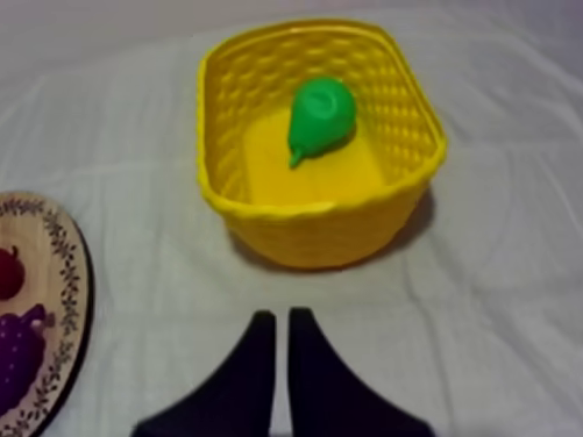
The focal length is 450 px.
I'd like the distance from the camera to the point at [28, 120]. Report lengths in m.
0.540 meters
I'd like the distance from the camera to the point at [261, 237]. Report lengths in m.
0.322 meters
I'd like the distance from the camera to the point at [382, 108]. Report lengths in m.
0.415 meters
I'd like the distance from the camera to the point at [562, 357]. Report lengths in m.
0.310 meters
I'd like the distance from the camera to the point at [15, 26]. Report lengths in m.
0.552 meters
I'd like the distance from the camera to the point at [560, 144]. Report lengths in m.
0.428 meters
